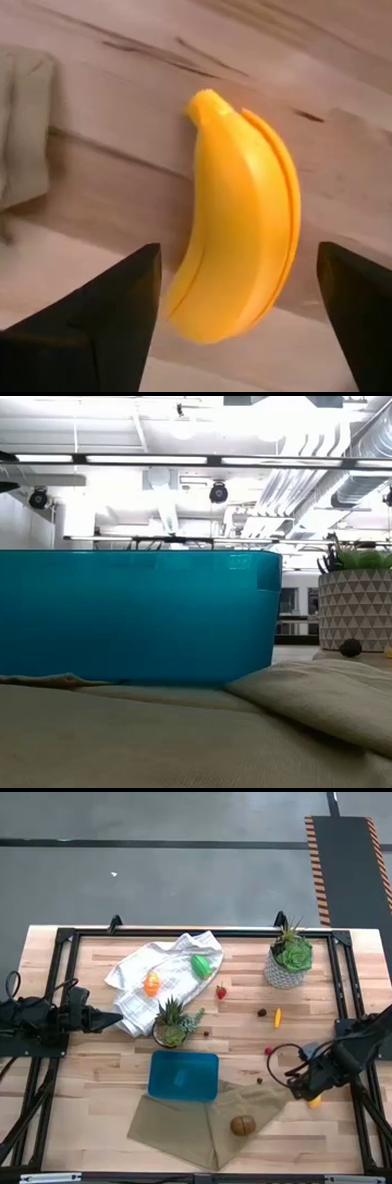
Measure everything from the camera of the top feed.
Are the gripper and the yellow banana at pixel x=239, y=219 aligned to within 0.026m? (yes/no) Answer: Yes.
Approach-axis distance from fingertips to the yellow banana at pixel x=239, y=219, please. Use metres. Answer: 0.005m.
